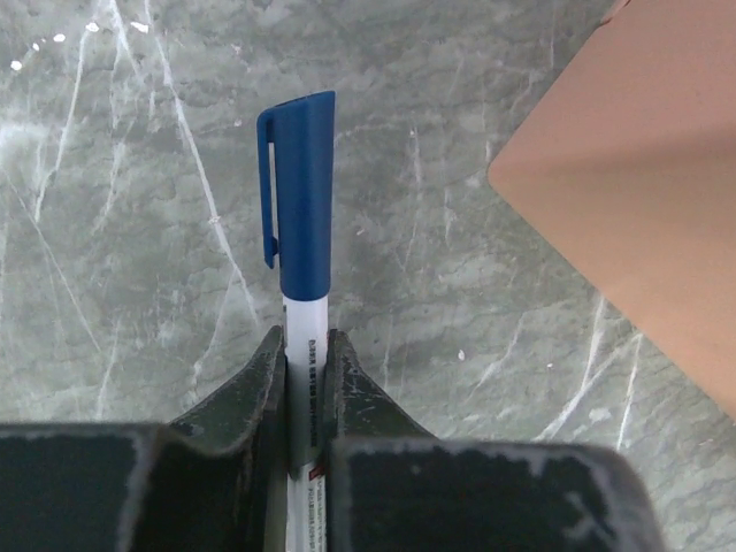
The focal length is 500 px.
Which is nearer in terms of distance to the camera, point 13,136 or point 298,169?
point 298,169

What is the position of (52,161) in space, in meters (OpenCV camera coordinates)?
(-0.086, -0.031, 0.129)

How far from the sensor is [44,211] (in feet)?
0.426

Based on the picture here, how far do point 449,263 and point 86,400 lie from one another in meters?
0.118

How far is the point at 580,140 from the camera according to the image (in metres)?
0.126

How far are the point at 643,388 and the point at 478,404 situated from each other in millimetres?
68

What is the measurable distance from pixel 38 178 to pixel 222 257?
0.175 feet

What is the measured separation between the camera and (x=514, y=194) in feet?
0.526

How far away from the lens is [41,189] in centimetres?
12.9

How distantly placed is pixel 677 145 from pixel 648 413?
13.4 centimetres

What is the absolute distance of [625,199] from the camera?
121mm

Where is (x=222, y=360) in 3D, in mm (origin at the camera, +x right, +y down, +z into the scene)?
(-44, 26, 148)

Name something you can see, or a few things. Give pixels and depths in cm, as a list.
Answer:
- white pen (306,316): 10.8 cm
- blue cap (306,196): 9.7 cm

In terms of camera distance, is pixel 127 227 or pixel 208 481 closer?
pixel 208 481

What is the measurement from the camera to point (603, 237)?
5.73 inches

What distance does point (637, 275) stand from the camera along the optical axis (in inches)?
5.96

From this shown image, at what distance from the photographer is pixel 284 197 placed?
0.321ft
